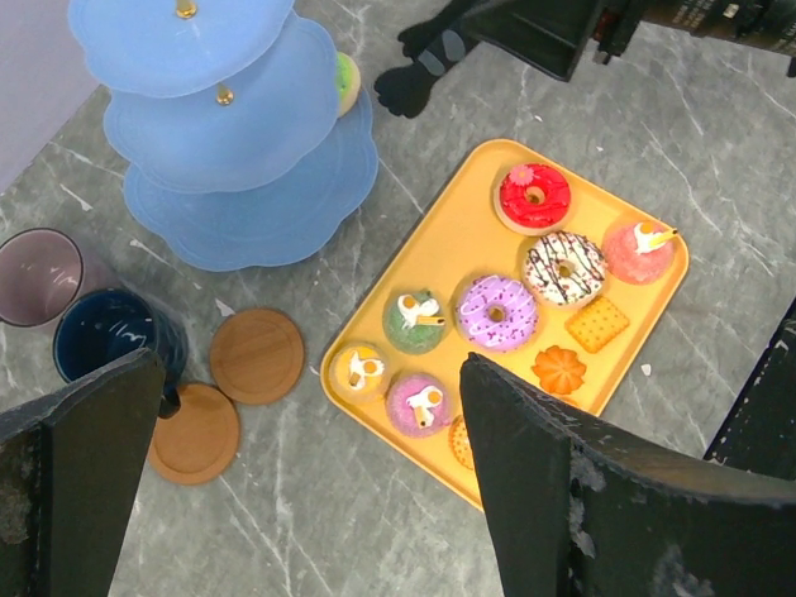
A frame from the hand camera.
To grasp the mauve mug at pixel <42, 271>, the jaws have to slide left.
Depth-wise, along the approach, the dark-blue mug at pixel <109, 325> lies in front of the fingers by 8 inches.
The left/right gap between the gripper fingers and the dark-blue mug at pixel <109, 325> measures 8 inches to the left.
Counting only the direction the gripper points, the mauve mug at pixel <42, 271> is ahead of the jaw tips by 10 inches.
